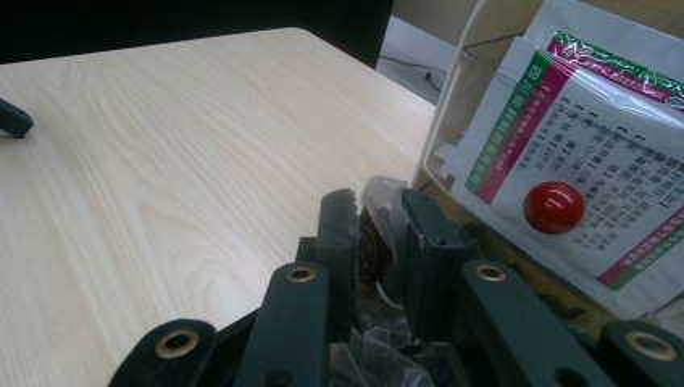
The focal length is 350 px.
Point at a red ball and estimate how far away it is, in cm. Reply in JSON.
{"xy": [554, 202], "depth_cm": 11.0}
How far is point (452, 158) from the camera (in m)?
0.152
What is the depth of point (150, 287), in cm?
21.8
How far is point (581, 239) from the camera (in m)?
0.119
